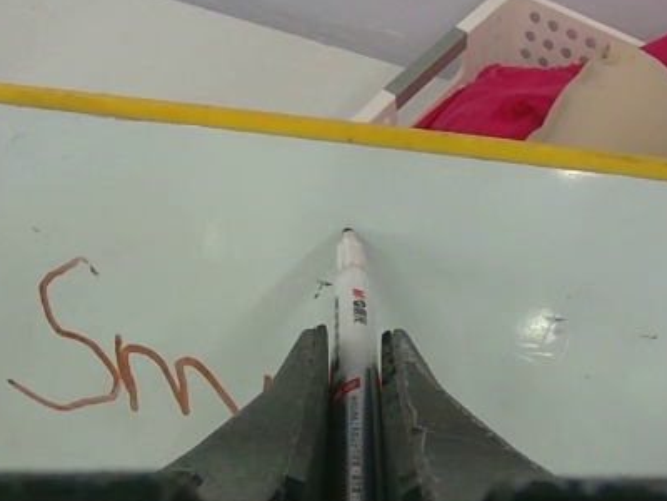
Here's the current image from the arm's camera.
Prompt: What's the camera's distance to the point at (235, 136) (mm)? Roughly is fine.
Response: 210 millimeters.

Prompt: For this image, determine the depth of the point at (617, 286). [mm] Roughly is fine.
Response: 203 millimeters.

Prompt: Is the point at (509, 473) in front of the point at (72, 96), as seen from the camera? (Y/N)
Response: Y.

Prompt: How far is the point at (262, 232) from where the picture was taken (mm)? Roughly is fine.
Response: 216 millimeters.

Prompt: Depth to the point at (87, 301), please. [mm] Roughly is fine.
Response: 235 millimeters.

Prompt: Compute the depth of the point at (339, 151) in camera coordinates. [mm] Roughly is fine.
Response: 206 millimeters.

